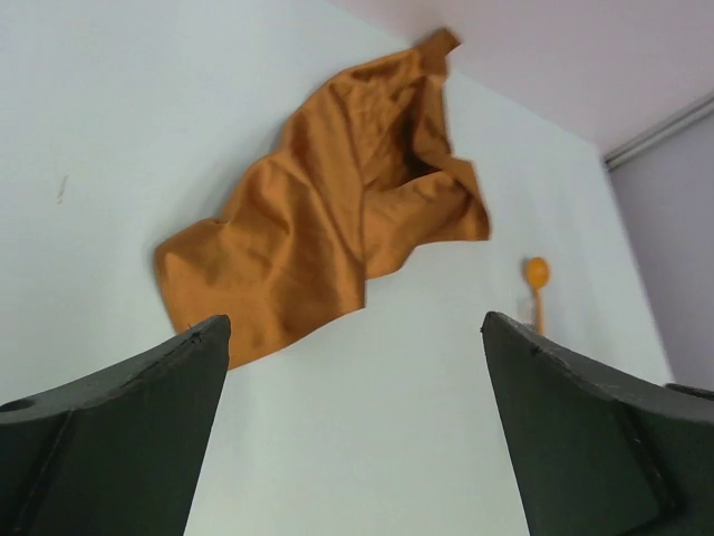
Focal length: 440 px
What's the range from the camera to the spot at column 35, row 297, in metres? about 0.290 m
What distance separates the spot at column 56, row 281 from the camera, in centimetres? about 30.0 cm
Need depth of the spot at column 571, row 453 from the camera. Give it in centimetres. about 8.8 cm
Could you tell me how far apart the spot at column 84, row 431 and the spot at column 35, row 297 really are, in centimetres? about 27.8 cm
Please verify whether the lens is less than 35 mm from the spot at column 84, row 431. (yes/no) no
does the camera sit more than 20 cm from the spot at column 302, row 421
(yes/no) yes
